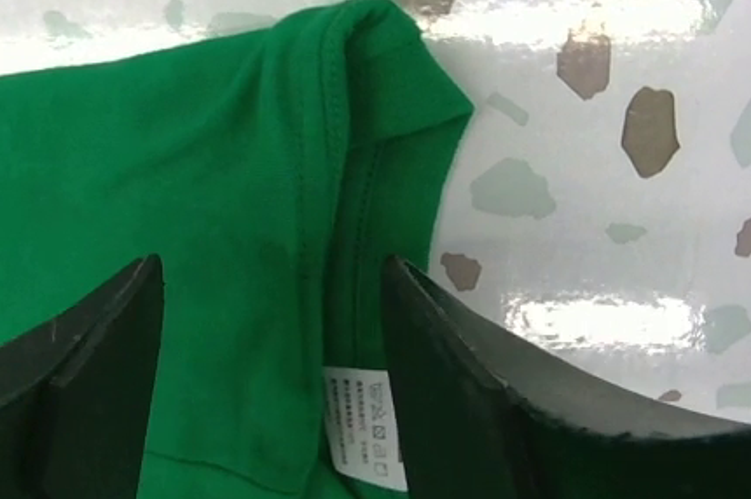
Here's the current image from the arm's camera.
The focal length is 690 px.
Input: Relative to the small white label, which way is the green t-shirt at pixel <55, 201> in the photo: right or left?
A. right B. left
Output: B. left
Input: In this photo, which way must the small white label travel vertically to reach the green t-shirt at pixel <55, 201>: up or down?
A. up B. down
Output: A. up
